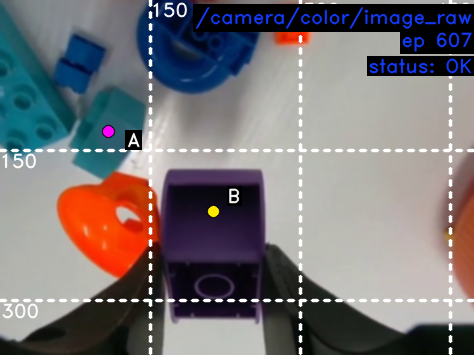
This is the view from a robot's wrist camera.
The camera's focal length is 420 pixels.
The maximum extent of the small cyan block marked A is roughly 4.2 cm.
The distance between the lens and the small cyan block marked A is 18.5 cm.
